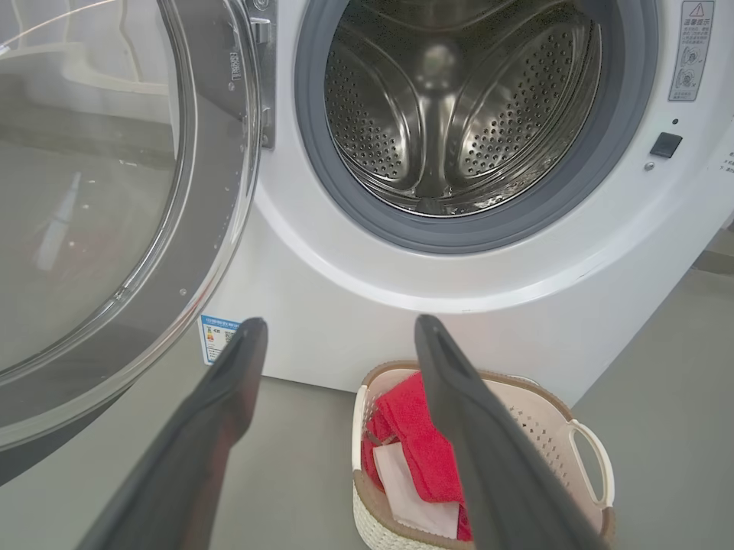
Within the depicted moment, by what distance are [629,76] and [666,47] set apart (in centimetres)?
3.5

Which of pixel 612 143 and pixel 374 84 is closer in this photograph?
pixel 612 143

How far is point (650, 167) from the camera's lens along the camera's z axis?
39.5 centimetres

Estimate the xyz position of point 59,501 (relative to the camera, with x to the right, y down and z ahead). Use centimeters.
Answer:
(-39.1, 29.0, 44.0)

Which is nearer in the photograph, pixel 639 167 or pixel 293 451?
pixel 639 167

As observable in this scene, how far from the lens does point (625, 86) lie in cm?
35.3

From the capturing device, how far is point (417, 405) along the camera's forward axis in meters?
0.490

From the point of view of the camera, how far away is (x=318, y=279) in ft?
1.611

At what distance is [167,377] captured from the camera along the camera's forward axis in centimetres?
61.3

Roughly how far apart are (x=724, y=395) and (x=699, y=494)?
29.3 centimetres

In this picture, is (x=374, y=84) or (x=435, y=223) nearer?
(x=435, y=223)

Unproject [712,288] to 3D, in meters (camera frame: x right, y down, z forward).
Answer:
(1.004, 0.039, 1.135)

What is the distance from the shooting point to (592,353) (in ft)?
1.726

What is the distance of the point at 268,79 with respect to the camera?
1.210 ft

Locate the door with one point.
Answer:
(25,230)

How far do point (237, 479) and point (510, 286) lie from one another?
44.5cm

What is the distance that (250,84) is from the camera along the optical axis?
32.5 centimetres

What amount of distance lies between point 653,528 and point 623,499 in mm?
47
